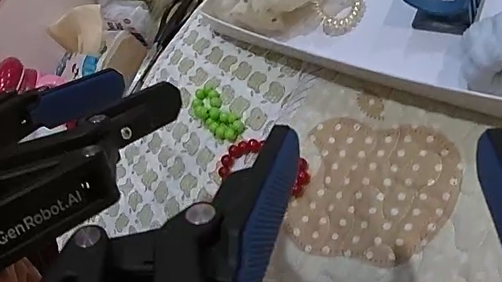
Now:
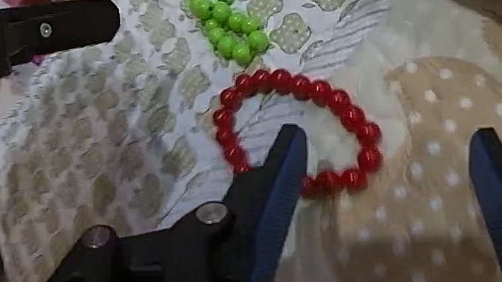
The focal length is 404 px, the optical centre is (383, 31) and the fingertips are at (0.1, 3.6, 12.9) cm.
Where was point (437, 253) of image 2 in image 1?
[342, 221]
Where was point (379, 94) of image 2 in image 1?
[305, 144]
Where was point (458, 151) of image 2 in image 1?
[348, 166]
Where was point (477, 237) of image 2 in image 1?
[361, 208]
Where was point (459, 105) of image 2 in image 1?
[346, 142]
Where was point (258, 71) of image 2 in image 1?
[240, 142]
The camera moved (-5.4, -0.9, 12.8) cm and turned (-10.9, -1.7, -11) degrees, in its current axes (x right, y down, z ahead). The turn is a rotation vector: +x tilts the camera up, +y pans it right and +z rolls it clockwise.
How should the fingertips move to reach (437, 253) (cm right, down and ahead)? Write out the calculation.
In image 1: (342, 221)
Lens distortion: large, but it has little effect on this depth
With the camera's turn undone = (342, 221) rotated by (10.9, 1.7, 11) degrees = (330, 125)
Disparity in y = 125 − 253 = -128 px
Pixels from centre = 125 − 31 = 94 px
Depth = (focal length × move down − pixels from centre × move ahead) ÷ disparity = (404 × (-0.9) − 94 × 12.8) ÷ (-128) = (-363.6 − 1203.2) ÷ (-128) = -1566.8 ÷ (-128) = 12.2 cm
Right of the camera ≈ 1.9 cm
Down from the camera ≈ 7.6 cm
Offset = (right, down, depth) − fingertips = (1.9, 7.6, 12.2) − (0.1, 3.6, 12.9) = (1.8, 4.0, -0.7) cm
Would closing now pinch that exact spot? no
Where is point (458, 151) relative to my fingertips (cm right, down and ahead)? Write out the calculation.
In image 1: (348, 166)
Lens distortion: small
With the camera's turn undone = (348, 166) rotated by (10.9, 1.7, 11) degrees = (344, 77)
Disparity in x = 344 − 458 = -114 px
Pixels from centre = 344 − 383 = -39 px
Depth = (focal length × move right − pixels from centre × move ahead) ÷ disparity = (404 × (-5.4) − (-39) × 12.8) ÷ (-114) = (-2181.6 − (-499.2)) ÷ (-114) = -1682.4 ÷ (-114) = 14.8 cm
Right of the camera ≈ 2.9 cm
Down from the camera ≈ 4.6 cm
Offset = (right, down, depth) − fingertips = (2.9, 4.6, 14.8) − (0.1, 3.6, 12.9) = (2.8, 1.0, 1.9) cm
Would closing now pinch that exact spot? maybe
